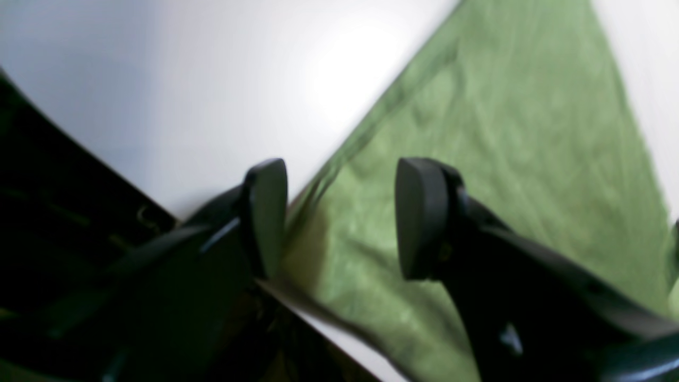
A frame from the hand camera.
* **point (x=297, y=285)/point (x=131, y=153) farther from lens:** Point (x=297, y=285)
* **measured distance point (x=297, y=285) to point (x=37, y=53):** 0.159 m
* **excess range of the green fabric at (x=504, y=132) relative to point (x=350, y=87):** 0.053 m
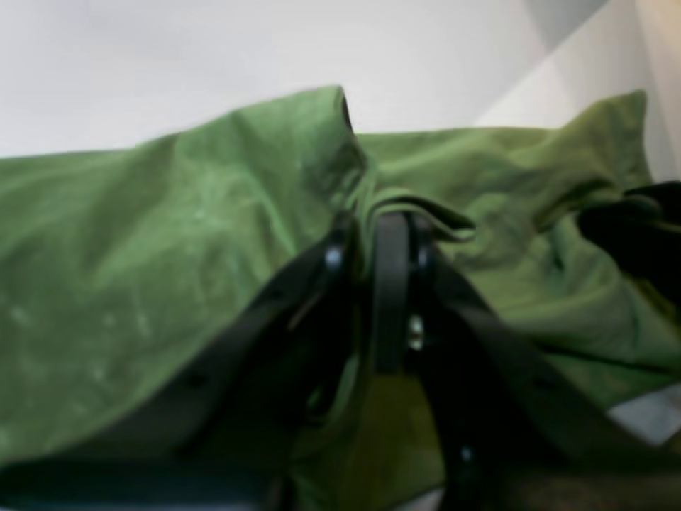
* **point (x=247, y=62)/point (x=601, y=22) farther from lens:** Point (x=601, y=22)
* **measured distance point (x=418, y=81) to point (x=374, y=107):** 0.037 m
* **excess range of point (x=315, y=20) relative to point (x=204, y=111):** 0.035 m
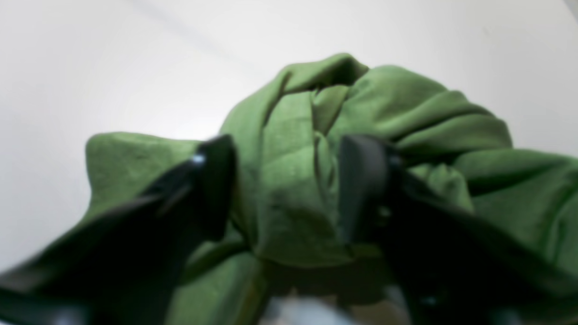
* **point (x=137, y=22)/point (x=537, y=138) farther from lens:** Point (x=137, y=22)
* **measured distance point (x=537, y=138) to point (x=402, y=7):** 0.187 m
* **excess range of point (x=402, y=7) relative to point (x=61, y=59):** 0.071 m
